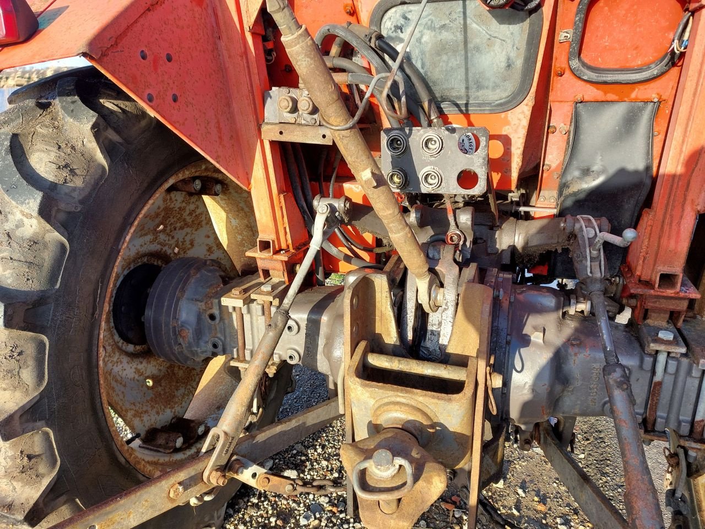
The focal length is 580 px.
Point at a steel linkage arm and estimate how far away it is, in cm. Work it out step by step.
Position in the image: (260, 362)
Edges: (205, 480), (332, 205)
Apparent size = √((332 − 205)² + (480 − 205)²) = 303 px
Real size ≈ 54.3 cm
Distance from the camera = focal length × real size ÷ apparent size = 580 × 54.3 ÷ 303 = 103.9 cm
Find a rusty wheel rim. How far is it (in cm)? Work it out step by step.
Position in the image: (133, 360)
Edges: (137, 468), (201, 161)
Apparent size = √((201 − 137)² + (468 − 161)²) = 314 px
Real size ≈ 73.1 cm
Distance from the camera = focal length × real size ÷ apparent size = 580 × 73.1 ÷ 314 = 135.0 cm
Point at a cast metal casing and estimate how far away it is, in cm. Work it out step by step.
Position in the image: (436, 160)
Edges: (381, 154), (487, 163)
Apparent size = √((487 − 381)² + (163 − 154)²) = 106 px
Real size ≈ 20.1 cm
Distance from the camera = focal length × real size ÷ apparent size = 580 × 20.1 ÷ 106 = 110.0 cm
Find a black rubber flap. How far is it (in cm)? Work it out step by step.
Position in the image: (607, 168)
Edges: (570, 276), (621, 101)
Apparent size = √((621 − 570)² + (276 − 101)²) = 182 px
Real size ≈ 36.9 cm
Distance from the camera = focal length × real size ÷ apparent size = 580 × 36.9 ÷ 182 = 117.6 cm
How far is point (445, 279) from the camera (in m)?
1.104
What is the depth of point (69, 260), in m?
1.019
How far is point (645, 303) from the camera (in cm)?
113.8
